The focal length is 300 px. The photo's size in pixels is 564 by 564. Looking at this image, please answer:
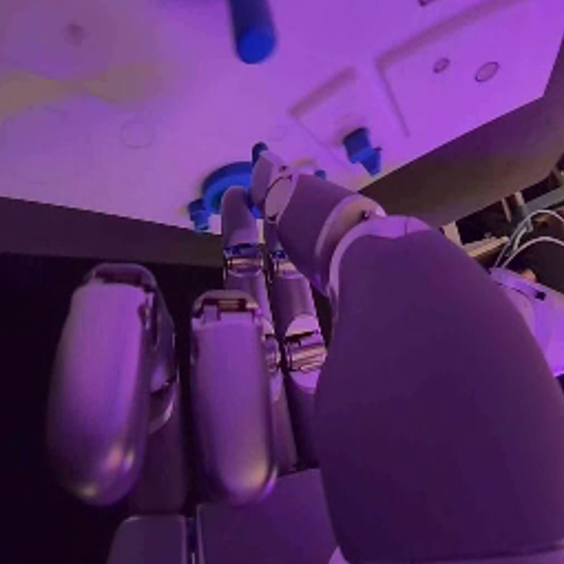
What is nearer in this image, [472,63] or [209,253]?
[472,63]

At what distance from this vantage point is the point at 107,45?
0.402ft

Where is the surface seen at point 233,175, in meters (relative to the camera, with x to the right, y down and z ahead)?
(-0.041, -0.069, 0.242)

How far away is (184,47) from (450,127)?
254 millimetres

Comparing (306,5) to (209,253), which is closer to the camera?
(306,5)

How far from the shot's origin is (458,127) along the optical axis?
26.2 cm

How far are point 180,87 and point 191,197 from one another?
0.114m

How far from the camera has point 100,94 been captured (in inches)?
5.73

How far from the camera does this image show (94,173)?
19.9 cm

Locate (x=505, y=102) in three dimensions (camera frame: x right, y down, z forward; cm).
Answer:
(22.2, -15.4, 22.9)

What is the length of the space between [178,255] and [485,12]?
14.81 inches

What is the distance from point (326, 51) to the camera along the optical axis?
16.4 cm

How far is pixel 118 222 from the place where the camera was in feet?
0.875

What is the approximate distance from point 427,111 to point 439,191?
0.802 ft

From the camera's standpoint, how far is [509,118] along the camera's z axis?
0.262m

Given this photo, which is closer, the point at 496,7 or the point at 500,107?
the point at 496,7

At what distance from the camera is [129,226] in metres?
0.279

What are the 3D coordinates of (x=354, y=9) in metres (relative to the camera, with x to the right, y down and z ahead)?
(0.035, -0.123, 0.138)

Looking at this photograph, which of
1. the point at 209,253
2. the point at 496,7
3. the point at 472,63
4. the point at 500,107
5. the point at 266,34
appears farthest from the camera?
the point at 209,253

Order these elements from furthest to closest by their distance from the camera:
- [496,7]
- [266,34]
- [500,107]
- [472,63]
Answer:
[500,107] > [472,63] > [496,7] > [266,34]

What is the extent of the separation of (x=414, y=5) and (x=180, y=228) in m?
0.274

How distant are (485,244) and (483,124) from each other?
4.760ft

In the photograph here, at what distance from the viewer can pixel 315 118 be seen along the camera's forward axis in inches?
8.47
